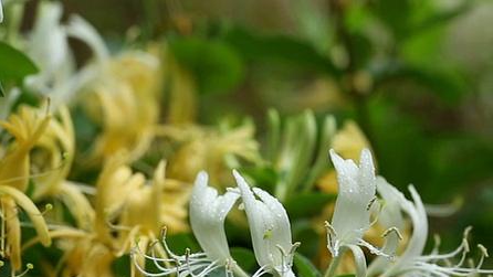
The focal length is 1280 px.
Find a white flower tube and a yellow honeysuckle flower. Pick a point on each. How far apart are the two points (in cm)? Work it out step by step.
White flower tube: at (273, 244), depth ≈ 29.7 cm
Yellow honeysuckle flower: at (8, 177), depth ≈ 34.3 cm
Difference across the image ≈ 6.8 cm
Depth difference = 34.3 - 29.7 = 4.6 cm
Straight-line distance = sqrt(difference across the image^2 + depth difference^2) = sqrt(6.8^2 + 4.6^2) = 8.2 cm
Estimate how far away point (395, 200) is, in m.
0.333
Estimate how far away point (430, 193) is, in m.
0.493
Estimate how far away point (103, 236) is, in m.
0.359
